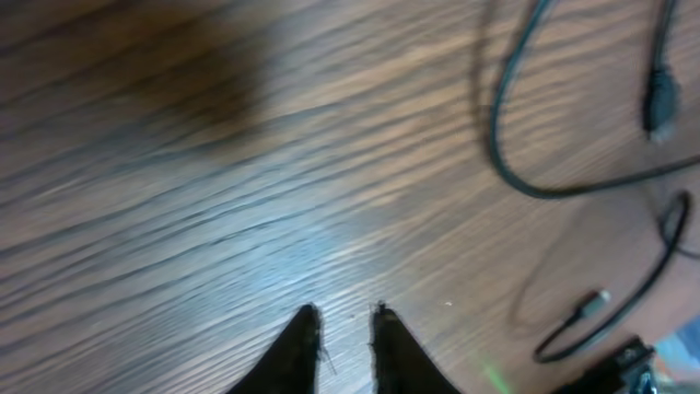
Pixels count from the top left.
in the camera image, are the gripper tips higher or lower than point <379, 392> higher
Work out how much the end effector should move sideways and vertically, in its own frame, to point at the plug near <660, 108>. right by 162 millimetres, up by 33 millimetres
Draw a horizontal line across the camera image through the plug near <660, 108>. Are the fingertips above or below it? below
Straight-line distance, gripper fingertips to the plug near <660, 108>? 201 millimetres
